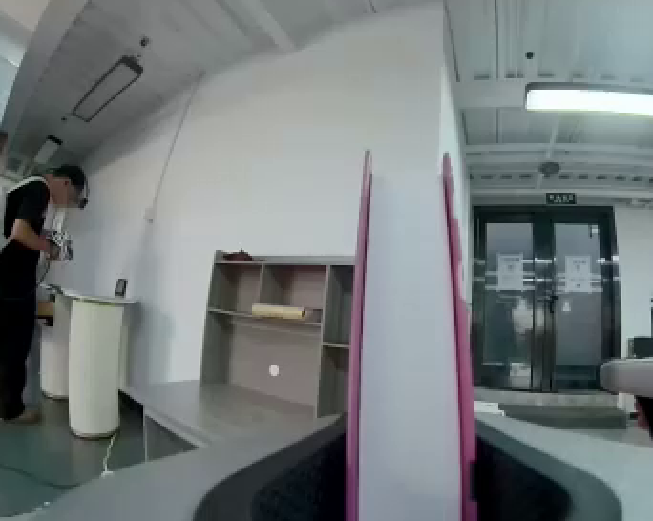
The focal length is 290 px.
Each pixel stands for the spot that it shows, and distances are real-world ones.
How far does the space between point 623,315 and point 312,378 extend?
361.8cm

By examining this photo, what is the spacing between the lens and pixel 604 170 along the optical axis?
2253mm

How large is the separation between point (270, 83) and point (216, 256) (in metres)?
1.17

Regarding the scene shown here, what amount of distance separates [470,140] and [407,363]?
3.01 m

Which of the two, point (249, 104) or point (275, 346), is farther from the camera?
point (249, 104)

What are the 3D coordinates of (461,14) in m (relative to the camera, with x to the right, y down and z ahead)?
(0.715, -1.543, 1.337)

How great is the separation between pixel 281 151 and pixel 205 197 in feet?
1.88

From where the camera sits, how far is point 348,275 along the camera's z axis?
1111mm

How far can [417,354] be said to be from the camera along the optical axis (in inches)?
3.22

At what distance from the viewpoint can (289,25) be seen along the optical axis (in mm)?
1593

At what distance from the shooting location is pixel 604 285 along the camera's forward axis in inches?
95.76

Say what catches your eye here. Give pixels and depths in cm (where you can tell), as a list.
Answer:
- pages (409, 422): 7.7 cm
- shelf (281, 327)

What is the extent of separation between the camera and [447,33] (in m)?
1.36

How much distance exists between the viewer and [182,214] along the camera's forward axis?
6.004 feet

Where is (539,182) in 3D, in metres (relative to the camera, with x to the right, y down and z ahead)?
(2.373, -0.955, 2.654)

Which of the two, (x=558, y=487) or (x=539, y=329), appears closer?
(x=558, y=487)

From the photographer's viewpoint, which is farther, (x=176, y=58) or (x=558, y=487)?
(x=176, y=58)

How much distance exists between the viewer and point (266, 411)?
100.7cm
